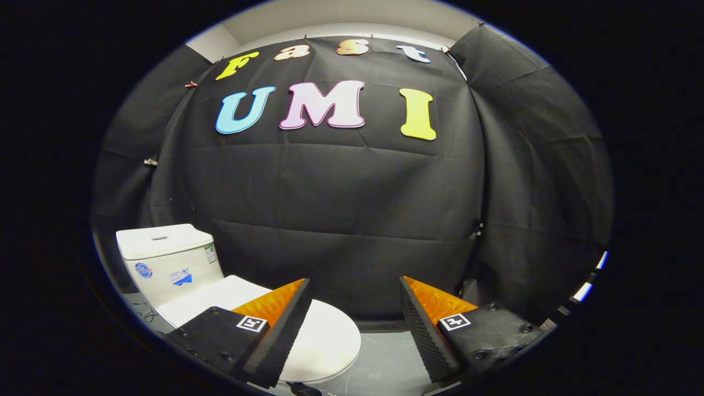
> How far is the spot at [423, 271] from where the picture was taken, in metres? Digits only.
0.711
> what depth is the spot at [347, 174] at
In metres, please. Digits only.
0.686
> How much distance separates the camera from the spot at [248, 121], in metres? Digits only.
0.651
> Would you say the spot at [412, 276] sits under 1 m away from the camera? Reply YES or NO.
YES.
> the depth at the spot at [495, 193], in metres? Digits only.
0.623
